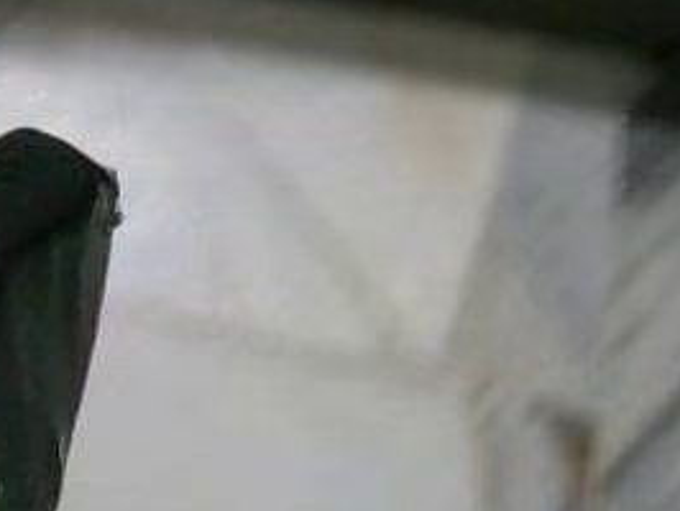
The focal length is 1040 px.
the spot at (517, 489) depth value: 26.9 in
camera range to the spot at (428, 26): 27.7 in
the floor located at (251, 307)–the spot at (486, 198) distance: 6.9 in
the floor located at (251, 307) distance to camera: 25.2 in
